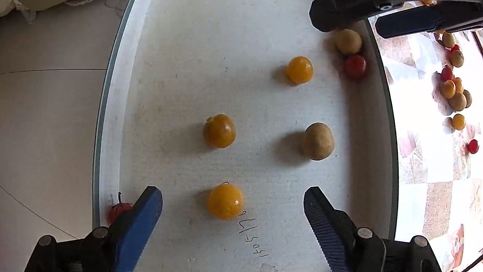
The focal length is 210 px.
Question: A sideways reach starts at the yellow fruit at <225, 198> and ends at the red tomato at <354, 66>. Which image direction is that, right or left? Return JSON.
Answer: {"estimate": "right"}

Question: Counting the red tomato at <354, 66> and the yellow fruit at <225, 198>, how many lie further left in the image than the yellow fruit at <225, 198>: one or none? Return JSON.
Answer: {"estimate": "none"}

